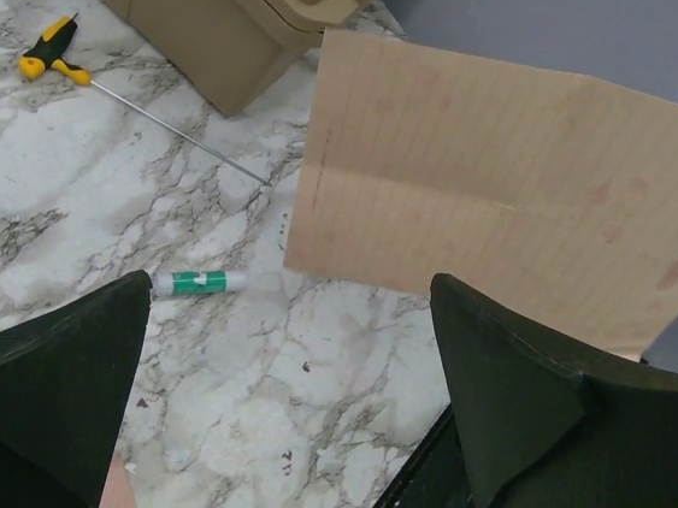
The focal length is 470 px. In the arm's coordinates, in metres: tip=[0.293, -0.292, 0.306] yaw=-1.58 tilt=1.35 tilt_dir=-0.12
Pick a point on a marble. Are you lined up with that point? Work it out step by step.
Marble: at (287, 393)
Going straight down, the gripper lands at: (136, 385)
Error right in the picture ~ 0.135 m
Error up in the picture ~ 0.001 m
Picture right, in the arm's axes = (cos(yaw), sin(yaw)) = (cos(-1.58), sin(-1.58)) = (-0.009, -1.000)
Picture up, in the arm's axes = (-sin(yaw), cos(yaw)) = (1.000, -0.009)
Move = error right * picture right + error up * picture up = 0.135 * (-0.009, -1.000) + 0.001 * (1.000, -0.009) = (0.000, -0.135) m
Goal = tip + move = (0.293, -0.292) + (0.000, -0.135) = (0.293, -0.427) m
Length of the move = sqrt(0.000**2 + (-0.135)**2) = 0.135 m
Lined up (within 0.02 m)? 0.135 >= 0.02, so no
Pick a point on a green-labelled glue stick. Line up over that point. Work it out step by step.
Green-labelled glue stick: at (175, 284)
Going straight down, the gripper lands at: (136, 385)
Error right in the picture ~ 0.016 m
Error up in the picture ~ 0.081 m
Picture right, in the arm's axes = (cos(yaw), sin(yaw)) = (cos(-1.58), sin(-1.58)) = (-0.009, -1.000)
Picture up, in the arm's axes = (-sin(yaw), cos(yaw)) = (1.000, -0.009)
Move = error right * picture right + error up * picture up = 0.016 * (-0.009, -1.000) + 0.081 * (1.000, -0.009) = (0.081, -0.017) m
Goal = tip + move = (0.293, -0.292) + (0.081, -0.017) = (0.374, -0.309) m
Length of the move = sqrt(0.081**2 + (-0.017)**2) = 0.083 m
Lined up already (within 0.02 m)? 0.083 >= 0.02, so no
